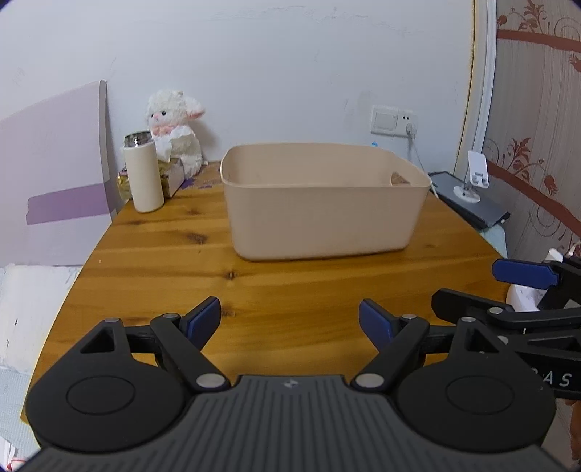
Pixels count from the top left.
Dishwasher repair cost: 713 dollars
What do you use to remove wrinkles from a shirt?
An iron
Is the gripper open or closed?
It's open.
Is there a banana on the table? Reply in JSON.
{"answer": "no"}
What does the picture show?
A black gripper reaches over a wooden table holding a beige bin, a white cylindrical container and a pale plush toy.
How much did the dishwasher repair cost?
713 dollars
How much distance lies between the surface at (248, 60) and the beige plastic bin at (323, 203), point to point in centimeters?
approximately 54.4 cm
